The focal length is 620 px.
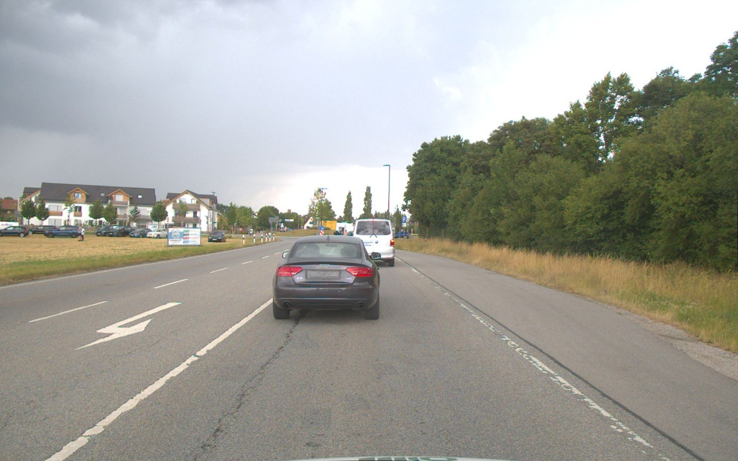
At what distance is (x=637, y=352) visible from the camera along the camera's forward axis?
321 inches

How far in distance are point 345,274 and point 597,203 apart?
2200 centimetres

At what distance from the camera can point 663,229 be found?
24390 millimetres

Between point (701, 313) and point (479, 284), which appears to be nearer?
point (701, 313)

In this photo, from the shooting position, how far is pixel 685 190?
2217cm

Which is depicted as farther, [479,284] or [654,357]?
[479,284]

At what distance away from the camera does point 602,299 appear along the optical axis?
53.3 ft

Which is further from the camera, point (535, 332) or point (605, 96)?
point (605, 96)

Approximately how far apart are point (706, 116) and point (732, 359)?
18973mm

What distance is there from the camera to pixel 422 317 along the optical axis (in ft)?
35.9

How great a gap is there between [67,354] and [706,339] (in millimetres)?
9756

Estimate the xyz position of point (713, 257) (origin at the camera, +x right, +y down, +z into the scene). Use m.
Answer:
(12.42, 1.08, 22.77)

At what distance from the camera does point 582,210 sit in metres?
29.2

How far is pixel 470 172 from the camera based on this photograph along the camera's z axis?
58089 mm

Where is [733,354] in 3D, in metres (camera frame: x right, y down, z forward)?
(5.15, 1.75, 8.93)

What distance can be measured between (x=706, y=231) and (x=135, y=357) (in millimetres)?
19602

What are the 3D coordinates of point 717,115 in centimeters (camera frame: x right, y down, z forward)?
(1315, -407, 2385)

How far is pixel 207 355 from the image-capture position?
7.63m

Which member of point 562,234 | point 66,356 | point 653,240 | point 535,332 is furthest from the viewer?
point 562,234

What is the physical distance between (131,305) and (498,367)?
8429 millimetres

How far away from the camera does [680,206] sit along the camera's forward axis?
21.9 meters

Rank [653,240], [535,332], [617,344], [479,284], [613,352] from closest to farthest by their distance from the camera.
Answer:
[613,352] < [617,344] < [535,332] < [479,284] < [653,240]

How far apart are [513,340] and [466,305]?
4.05 metres
